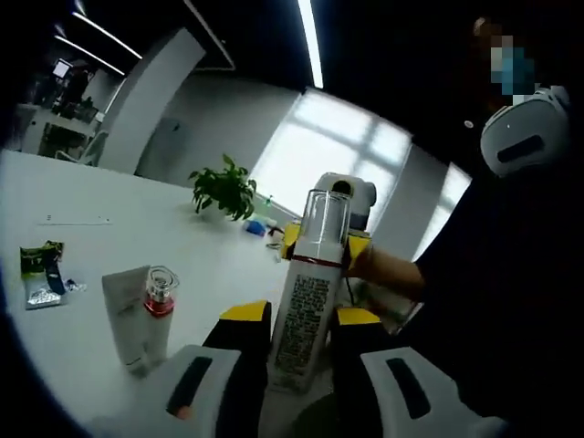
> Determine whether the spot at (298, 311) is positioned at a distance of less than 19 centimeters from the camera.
Yes.
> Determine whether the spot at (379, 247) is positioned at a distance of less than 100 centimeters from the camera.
No.
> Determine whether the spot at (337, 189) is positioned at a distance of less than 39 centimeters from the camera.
Yes.
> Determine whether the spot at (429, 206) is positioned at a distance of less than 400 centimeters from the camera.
Yes.
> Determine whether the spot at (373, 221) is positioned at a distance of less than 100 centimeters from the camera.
No.
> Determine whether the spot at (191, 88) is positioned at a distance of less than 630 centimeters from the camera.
Yes.
